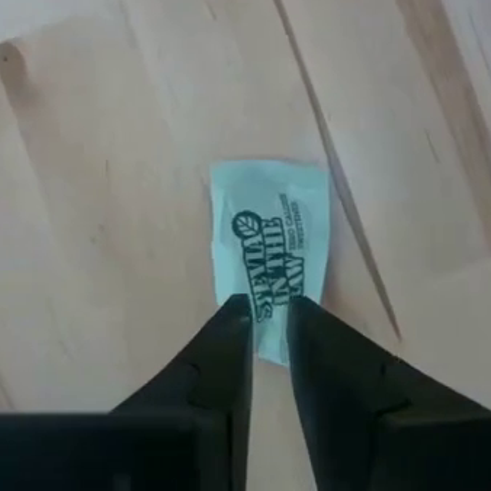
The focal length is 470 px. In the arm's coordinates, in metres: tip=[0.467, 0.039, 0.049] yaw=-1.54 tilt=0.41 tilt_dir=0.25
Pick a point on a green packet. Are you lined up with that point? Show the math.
Green packet: pixel (270, 193)
Where the gripper would land: (272, 306)
Error right in the image ≈ 0.000 m
Error up in the image ≈ 0.032 m
Image right, in the arm's axes = (cos(yaw), sin(yaw)) = (cos(-1.54), sin(-1.54)) = (0.031, -1.000)
Image up, in the arm's axes = (-sin(yaw), cos(yaw)) = (1.000, 0.031)
Move = error right × image right + error up × image up = 0.000 × (0.031, -1.000) + 0.032 × (1.000, 0.031) = (0.032, 0.001) m
Goal = tip + move = (0.467, 0.039) + (0.032, 0.001) = (0.499, 0.040) m
Distance to move = √(0.032² + 0.001²) = 0.032 m
Lined up (within 0.02 m)? 0.032 ≥ 0.02, so no
